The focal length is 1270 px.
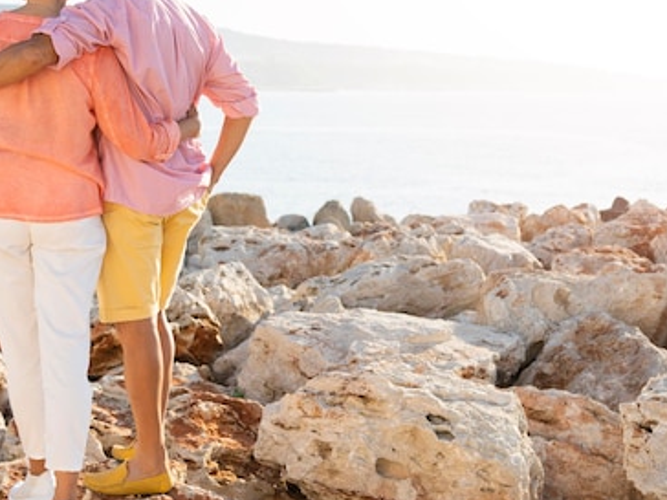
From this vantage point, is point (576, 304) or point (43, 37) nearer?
point (43, 37)

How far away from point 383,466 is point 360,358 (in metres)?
1.06

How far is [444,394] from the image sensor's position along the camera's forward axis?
4268 mm

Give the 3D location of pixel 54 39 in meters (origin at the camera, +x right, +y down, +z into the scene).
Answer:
(-0.72, -0.54, 3.27)

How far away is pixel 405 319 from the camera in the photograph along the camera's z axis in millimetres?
5721

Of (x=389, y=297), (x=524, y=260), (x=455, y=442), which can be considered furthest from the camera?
(x=524, y=260)

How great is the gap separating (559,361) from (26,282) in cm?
271

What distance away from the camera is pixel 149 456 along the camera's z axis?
12.2ft

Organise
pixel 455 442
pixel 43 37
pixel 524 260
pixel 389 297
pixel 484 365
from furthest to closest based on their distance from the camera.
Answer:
pixel 524 260 > pixel 389 297 > pixel 484 365 > pixel 455 442 > pixel 43 37

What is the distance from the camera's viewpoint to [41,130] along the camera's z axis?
134 inches

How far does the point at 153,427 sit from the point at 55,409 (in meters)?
0.30

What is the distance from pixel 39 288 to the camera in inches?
136

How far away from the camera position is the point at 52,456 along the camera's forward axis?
3.54 m

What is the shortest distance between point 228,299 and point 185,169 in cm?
274

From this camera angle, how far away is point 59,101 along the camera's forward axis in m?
3.40

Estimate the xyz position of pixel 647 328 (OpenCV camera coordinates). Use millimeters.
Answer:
(1528, 383, 6140)

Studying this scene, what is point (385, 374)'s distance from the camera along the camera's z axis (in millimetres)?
4341

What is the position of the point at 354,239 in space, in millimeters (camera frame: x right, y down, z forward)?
(153, -80, 9167)

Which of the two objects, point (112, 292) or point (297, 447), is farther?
point (297, 447)

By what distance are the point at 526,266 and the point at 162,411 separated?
4502 mm

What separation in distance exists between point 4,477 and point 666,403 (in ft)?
6.98

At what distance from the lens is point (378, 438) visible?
4.10 meters
